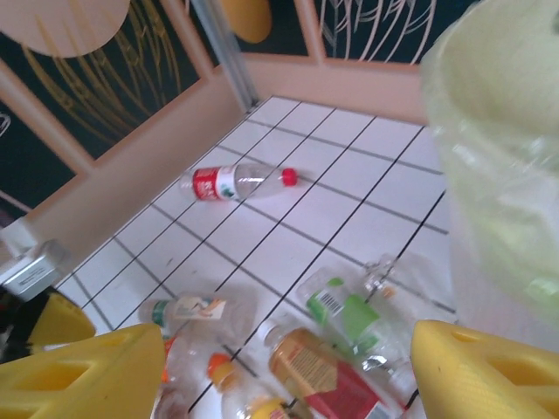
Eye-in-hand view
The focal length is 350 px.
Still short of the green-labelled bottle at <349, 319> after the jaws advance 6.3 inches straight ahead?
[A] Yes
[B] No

[A] Yes

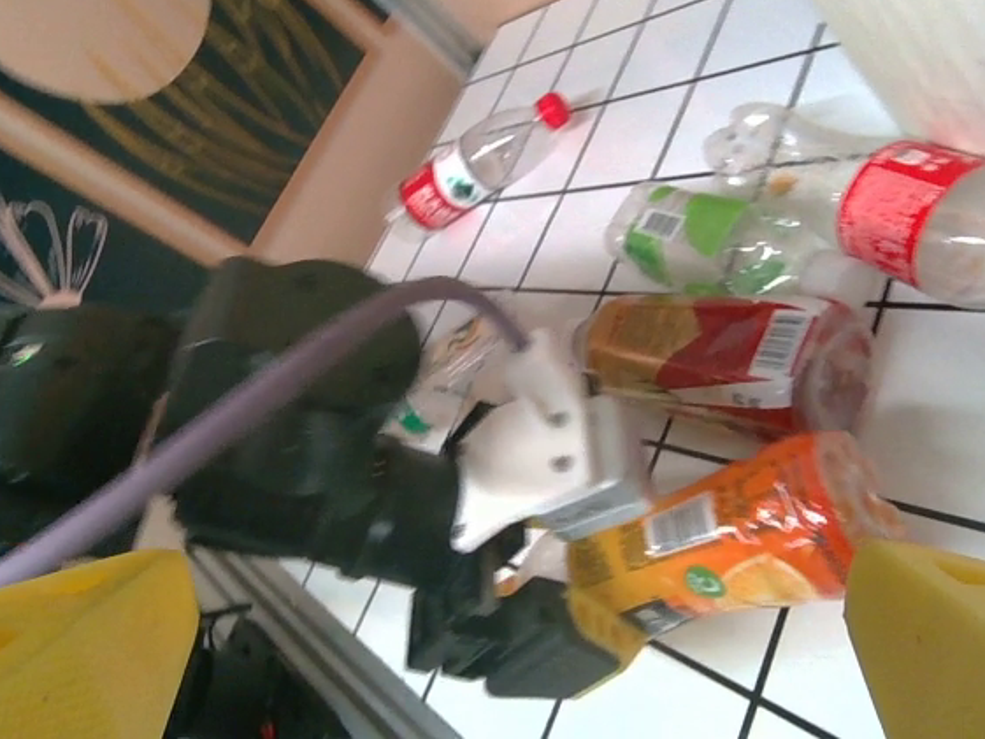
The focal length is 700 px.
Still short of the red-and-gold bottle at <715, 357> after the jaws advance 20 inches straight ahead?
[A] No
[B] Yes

[A] No

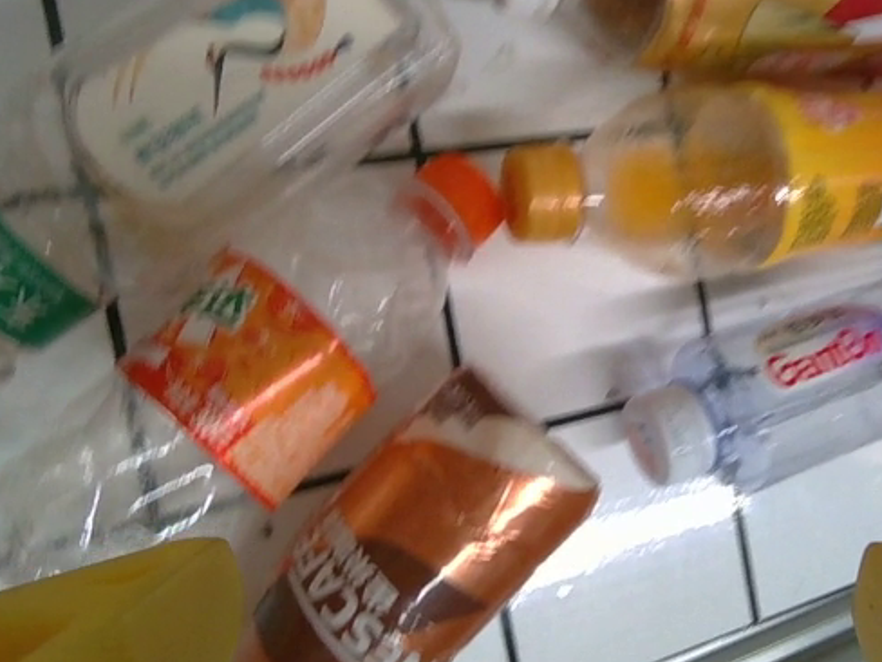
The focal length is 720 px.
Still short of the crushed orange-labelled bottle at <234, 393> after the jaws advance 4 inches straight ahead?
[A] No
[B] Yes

[A] No

